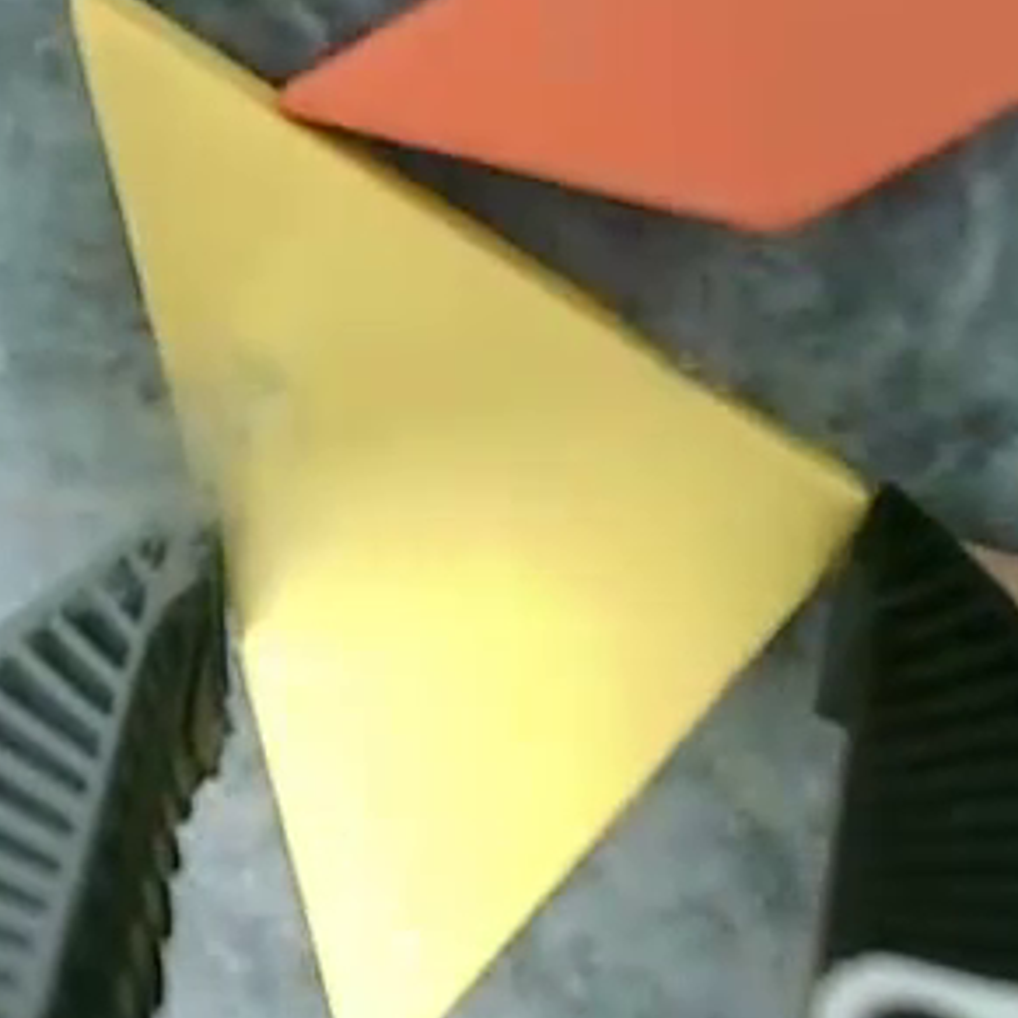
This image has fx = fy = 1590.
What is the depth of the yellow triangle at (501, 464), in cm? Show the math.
Actual size ≈ 3.7 cm
Opposite edges: (228, 536), (729, 405)
Apparent size = √((729 − 228)² + (536 − 405)²) = 518 px
Distance = focal length × actual size ÷ apparent size = 1590 × 3.7 ÷ 518 = 11.4 cm
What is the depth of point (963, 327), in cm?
11.4
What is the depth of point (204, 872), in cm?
12.9
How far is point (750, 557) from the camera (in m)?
0.112
